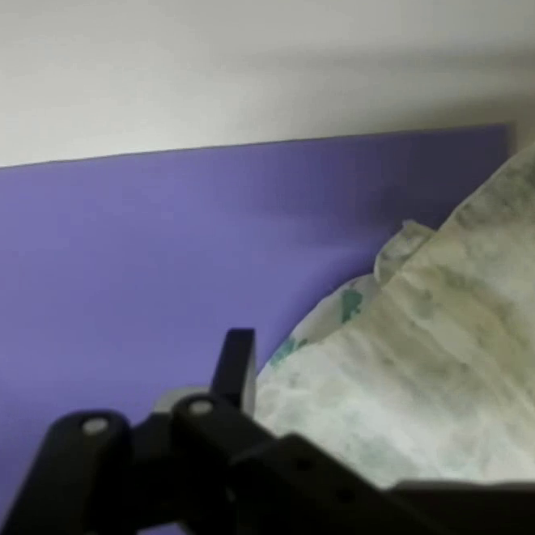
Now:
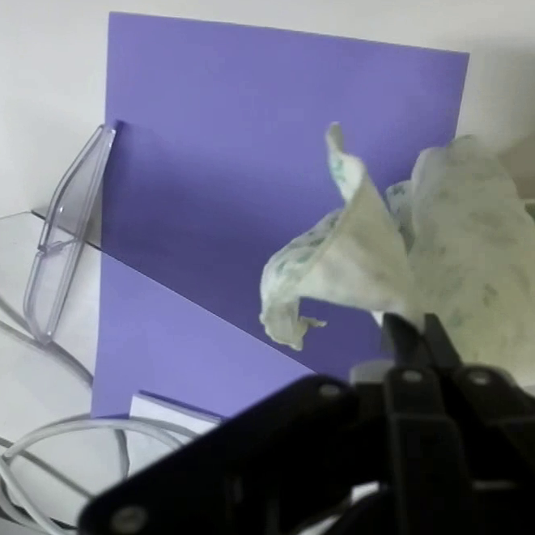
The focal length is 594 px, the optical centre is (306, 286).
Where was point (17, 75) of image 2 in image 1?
out of view
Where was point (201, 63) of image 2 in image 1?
[24, 239]
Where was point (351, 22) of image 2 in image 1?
[271, 112]
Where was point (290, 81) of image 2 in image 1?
[189, 236]
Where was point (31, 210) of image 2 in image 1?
out of view
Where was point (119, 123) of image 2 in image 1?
out of view
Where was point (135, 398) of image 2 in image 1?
out of view
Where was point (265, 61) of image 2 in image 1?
[134, 213]
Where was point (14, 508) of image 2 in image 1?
out of view
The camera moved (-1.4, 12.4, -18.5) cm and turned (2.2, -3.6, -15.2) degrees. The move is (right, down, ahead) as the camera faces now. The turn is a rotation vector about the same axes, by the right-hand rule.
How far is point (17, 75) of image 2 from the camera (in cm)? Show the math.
Match in image 1: out of view, so can't triangulate
Depth by eye ≈ 46.2 cm
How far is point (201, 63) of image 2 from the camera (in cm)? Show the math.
Match in image 1: (24, 239)
Lens distortion: small
Corrected for the turn = (24, 239) rotated by (-2.2, 3.6, 15.2) degrees = (88, 197)
Shift in y = 197 − 63 = 134 px
Pixels from centre = 197 − 286 = -89 px
Depth = (focal length × move down − pixels from centre × move ahead) / shift = (594 × 12.4 − (-89) × (-18.5)) / 134 = (7365.6 − 1646.5) / 134 = 5719.1 / 134 = 42.7 cm
